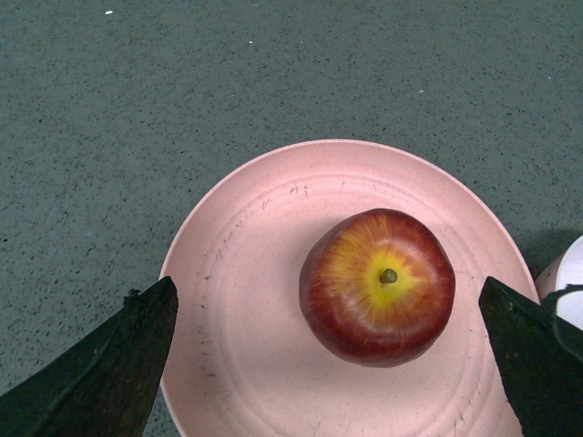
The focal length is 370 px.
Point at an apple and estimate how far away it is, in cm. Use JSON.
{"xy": [377, 278], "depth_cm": 17.0}
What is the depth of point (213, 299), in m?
0.226
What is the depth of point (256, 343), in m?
0.221
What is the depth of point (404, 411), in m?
0.210
